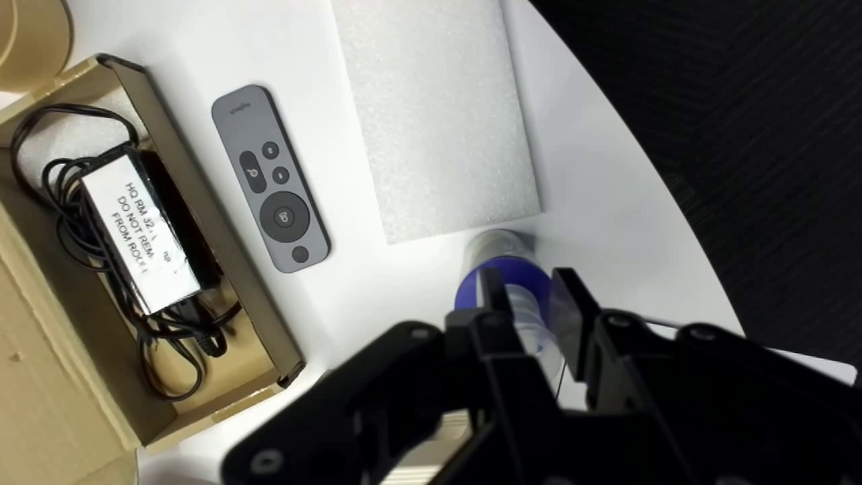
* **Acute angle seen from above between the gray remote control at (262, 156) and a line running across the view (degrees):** 69°
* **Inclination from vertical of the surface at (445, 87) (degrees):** 89°
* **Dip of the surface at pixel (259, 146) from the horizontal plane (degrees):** 1°
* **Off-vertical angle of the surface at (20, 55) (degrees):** 2°
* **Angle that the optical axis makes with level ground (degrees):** 81°
